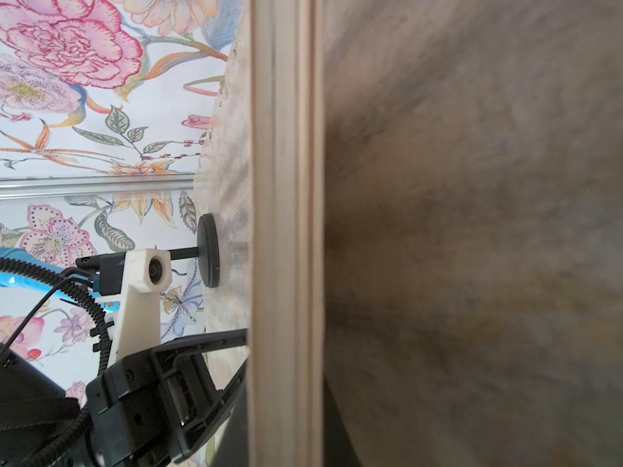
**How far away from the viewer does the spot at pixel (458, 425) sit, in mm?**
96 mm

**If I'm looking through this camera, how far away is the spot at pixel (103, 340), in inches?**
8.5 in

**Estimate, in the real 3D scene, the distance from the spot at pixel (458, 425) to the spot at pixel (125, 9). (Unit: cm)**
35.6 cm

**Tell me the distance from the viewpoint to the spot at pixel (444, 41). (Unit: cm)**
8.5 cm

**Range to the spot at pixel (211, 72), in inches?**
14.2 in

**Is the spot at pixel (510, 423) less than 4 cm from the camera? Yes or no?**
no

